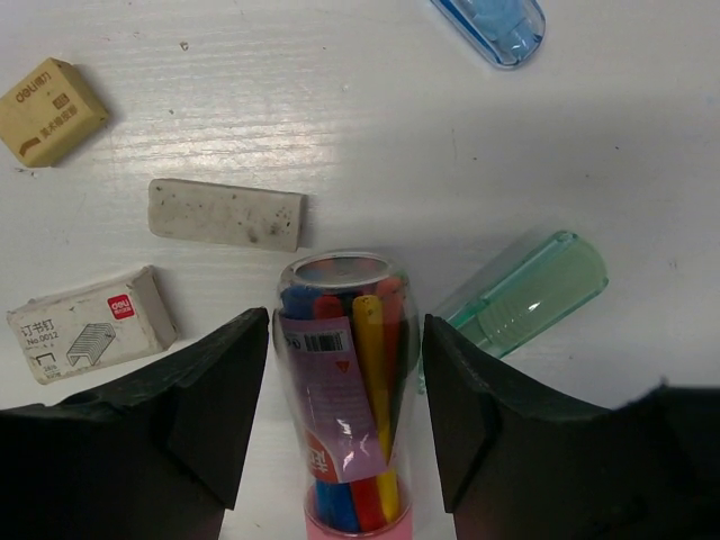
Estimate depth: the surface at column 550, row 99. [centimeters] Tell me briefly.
15.4 cm.
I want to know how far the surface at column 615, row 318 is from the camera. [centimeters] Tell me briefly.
Depth: 17.3 cm.
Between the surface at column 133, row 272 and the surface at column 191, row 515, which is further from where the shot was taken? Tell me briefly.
Probably the surface at column 133, row 272.
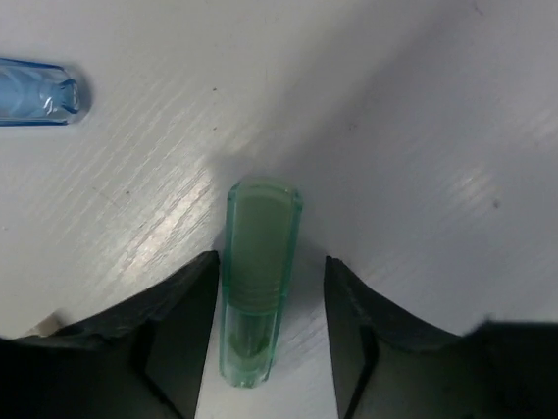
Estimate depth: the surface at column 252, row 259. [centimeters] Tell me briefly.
13.8 cm.
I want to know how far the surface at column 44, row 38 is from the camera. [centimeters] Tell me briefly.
Depth: 13.7 cm.
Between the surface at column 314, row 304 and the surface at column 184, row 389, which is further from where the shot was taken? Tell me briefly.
Probably the surface at column 314, row 304.
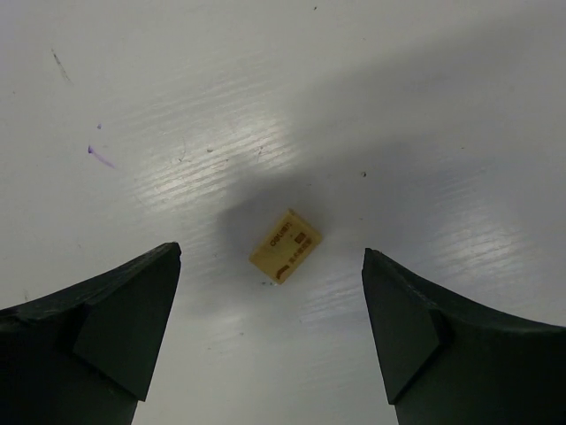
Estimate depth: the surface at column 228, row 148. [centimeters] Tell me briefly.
17.4 cm.
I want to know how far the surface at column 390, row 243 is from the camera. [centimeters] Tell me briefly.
Depth: 17.8 cm.
